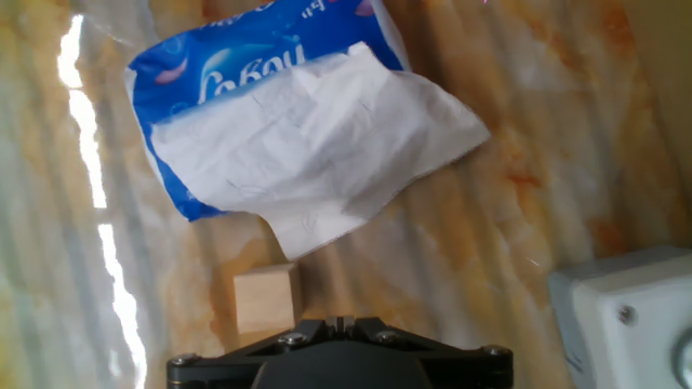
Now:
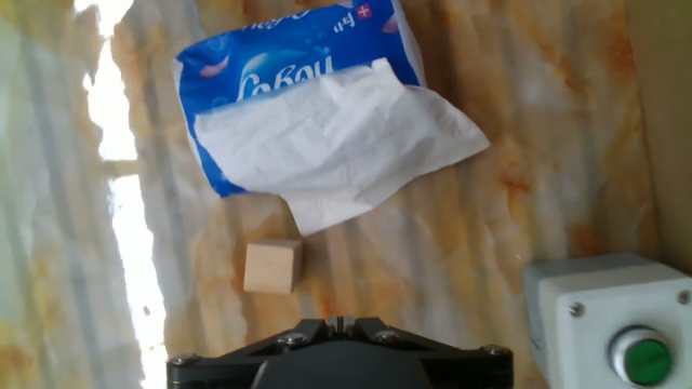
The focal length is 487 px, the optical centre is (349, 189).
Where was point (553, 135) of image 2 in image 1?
[558, 121]
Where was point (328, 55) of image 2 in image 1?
[298, 44]
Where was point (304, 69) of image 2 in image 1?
[272, 61]
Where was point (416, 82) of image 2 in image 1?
[400, 67]
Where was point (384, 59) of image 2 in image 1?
[361, 43]
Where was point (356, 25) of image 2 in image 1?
[326, 9]
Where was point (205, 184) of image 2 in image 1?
[172, 209]
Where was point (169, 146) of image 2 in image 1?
[128, 172]
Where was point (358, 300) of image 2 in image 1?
hidden
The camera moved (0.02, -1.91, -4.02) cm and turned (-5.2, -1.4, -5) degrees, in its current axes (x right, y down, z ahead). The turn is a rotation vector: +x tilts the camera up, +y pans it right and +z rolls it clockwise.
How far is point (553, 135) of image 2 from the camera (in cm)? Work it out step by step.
Same point in image 1: (558, 121)
Lens distortion: small
Corrected for the turn = (558, 121) rotated by (5.2, 1.4, 5) degrees = (583, 94)
Shift in y = 94 - 135 = -41 px
Pixels from centre = 94 - 189 = -95 px
Depth = (focal length · move down - pixels from centre · move ahead) / shift = (487 · (-1.91) - (-95) · (-4.02)) / (-41) = (-930.17 - 381.9) / (-41) = -1312.07 / (-41) = 32.0 cm
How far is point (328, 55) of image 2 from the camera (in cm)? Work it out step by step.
Same point in image 1: (298, 44)
Lens distortion: small
Corrected for the turn = (298, 44) rotated by (5.2, 1.4, 5) degrees = (324, -9)
Shift in y = -9 - 55 = -64 px
Pixels from centre = -9 - 189 = -198 px
Depth = (focal length · move down - pixels from centre · move ahead) / shift = (487 · (-1.91) - (-198) · (-4.02)) / (-64) = (-930.17 - 795.96) / (-64) = -1726.13 / (-64) = 27.0 cm
